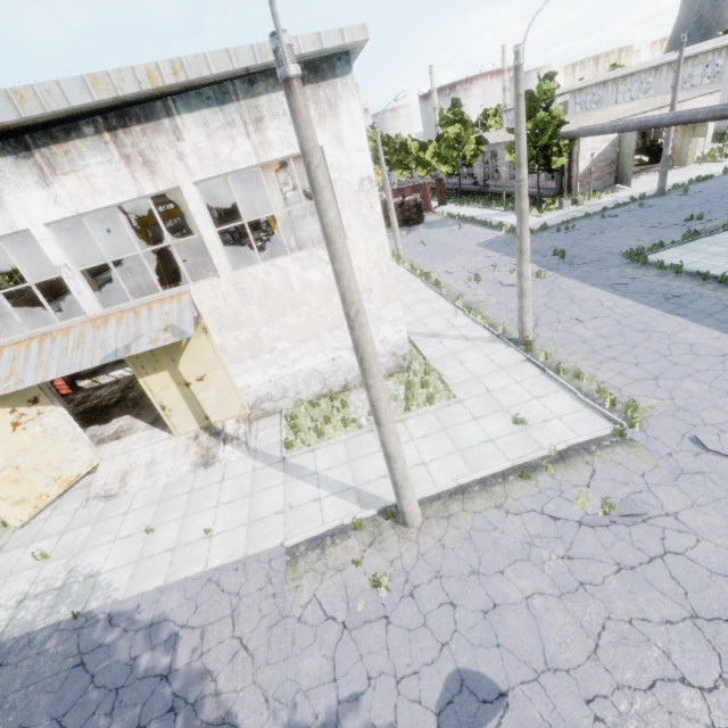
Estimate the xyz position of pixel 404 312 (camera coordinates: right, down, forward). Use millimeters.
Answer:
(2129, -2728, 19188)

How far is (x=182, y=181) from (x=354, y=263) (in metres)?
5.31

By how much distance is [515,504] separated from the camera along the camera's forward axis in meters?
8.33

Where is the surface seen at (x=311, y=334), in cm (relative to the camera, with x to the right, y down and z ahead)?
(-185, -101, 1271)

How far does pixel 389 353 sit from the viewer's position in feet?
44.8

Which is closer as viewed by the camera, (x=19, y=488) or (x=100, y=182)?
(x=100, y=182)

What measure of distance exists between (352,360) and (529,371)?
6181 mm

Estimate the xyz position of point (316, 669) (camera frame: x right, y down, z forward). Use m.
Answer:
(-0.85, 5.48, 6.54)

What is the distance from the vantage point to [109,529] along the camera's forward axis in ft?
35.4

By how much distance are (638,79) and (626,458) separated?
59.8 meters

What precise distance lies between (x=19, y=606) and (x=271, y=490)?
21.8ft

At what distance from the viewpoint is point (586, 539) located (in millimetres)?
7309

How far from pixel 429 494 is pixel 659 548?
4.52 m

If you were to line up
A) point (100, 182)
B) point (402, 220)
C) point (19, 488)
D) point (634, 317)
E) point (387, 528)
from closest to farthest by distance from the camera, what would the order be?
point (387, 528) → point (100, 182) → point (19, 488) → point (634, 317) → point (402, 220)

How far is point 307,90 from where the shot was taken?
9594mm

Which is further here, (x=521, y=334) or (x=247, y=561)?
(x=521, y=334)

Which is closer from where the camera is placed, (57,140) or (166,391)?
(57,140)

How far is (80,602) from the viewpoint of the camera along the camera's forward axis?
8.90m

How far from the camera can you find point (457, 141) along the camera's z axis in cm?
3947

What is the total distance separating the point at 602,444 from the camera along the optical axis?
9.16m

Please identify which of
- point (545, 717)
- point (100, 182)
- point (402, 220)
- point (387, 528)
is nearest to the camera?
point (545, 717)

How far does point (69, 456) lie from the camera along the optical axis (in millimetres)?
12391

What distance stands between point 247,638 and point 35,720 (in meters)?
4.14
